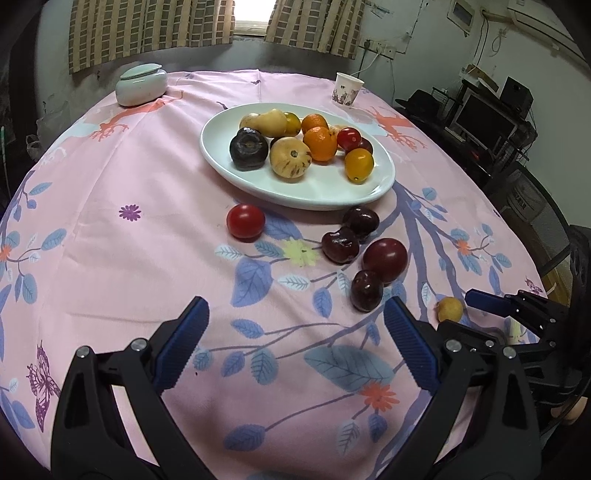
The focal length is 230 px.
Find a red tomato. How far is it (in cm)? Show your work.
Location: (246, 220)
Endpoints: (226, 217), (263, 228)
Size in the image = √((263 - 226)² + (228 - 217)²) = 39 px
Physical size ≈ 3.3 cm
Distance from the camera = focal length · physical size / size in the image = 230 · 3.3 / 39 = 19.5 cm
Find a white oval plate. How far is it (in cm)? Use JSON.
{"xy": [318, 192], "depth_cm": 24.9}
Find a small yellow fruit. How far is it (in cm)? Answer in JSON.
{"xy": [450, 309], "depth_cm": 16.5}
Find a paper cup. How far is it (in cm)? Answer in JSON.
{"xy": [348, 89], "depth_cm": 45.5}
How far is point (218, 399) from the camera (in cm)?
10.8
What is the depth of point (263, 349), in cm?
13.8
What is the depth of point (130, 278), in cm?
14.5
